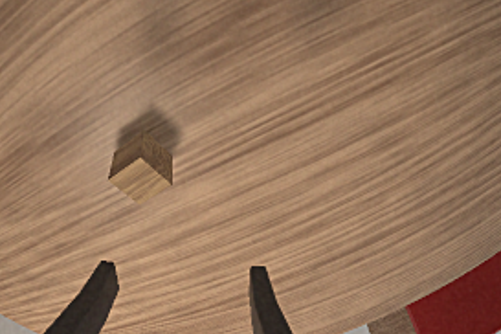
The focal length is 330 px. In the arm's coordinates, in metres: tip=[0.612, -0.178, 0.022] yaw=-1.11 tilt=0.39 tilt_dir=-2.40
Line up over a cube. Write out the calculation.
Cube: pixel (142, 167)
Spot straight below the gripper: (178, 145)
Gap right in the picture ≈ -0.021 m
Gap up in the picture ≈ 0.006 m (measured in the arm's xy plane; from this camera angle, the point appears below the landing spot)
Picture right, in the arm's axes = (cos(yaw), sin(yaw)) = (cos(-1.11), sin(-1.11)) = (0.445, -0.896)
Picture up, in the arm's axes = (-sin(yaw), cos(yaw)) = (0.896, 0.445)
Move = gap right · picture right + gap up · picture up = -0.021 · (0.445, -0.896) + 0.006 · (0.896, 0.445) = (-0.004, 0.021) m
New position = tip + move = (0.612, -0.178) + (-0.004, 0.021) = (0.608, -0.157) m
Distance to move = √((-0.004)² + 0.021²) = 0.021 m
Lined up already (within 0.02 m)? 0.021 ≥ 0.02, so no
